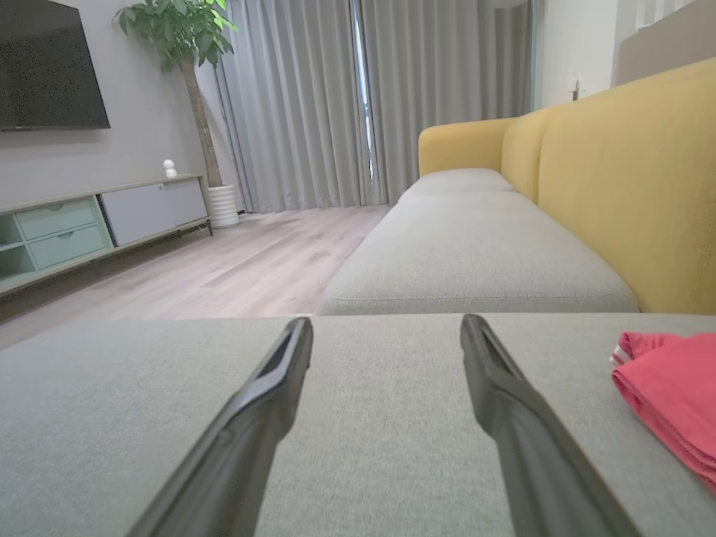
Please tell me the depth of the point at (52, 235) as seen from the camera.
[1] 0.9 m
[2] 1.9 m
2
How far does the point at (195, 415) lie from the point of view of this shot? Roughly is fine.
0.3 m
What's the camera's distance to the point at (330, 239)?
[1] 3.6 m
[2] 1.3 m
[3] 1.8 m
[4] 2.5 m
4
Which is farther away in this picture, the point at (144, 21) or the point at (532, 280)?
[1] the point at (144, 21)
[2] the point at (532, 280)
1
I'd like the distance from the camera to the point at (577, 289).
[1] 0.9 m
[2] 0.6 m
2
